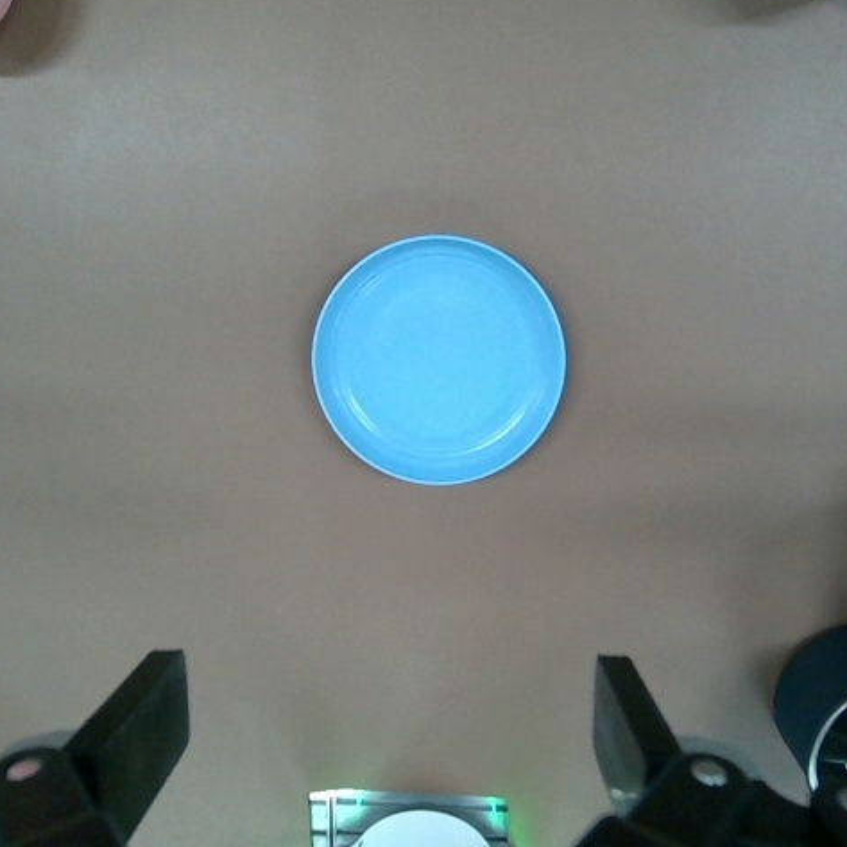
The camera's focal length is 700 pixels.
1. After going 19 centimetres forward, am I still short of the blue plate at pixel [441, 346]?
Yep
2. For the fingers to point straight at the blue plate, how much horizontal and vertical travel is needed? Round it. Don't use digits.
Right by one centimetre; up by seven centimetres
